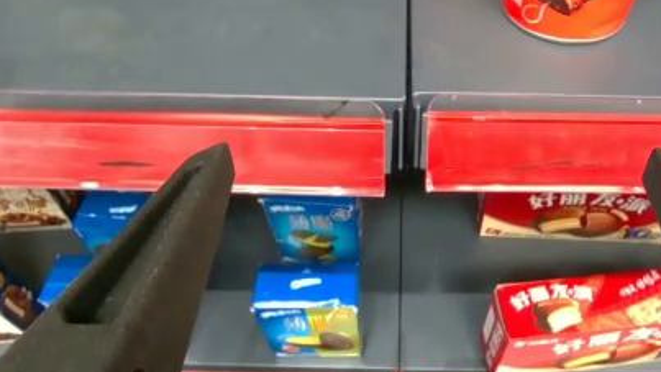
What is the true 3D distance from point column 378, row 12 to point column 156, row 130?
about 12.8 cm
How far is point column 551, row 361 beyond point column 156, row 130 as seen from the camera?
about 23.6 cm
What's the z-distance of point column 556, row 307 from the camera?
about 47.4 cm
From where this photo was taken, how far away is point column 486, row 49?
about 26.0 cm
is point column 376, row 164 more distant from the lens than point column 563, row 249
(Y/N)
N
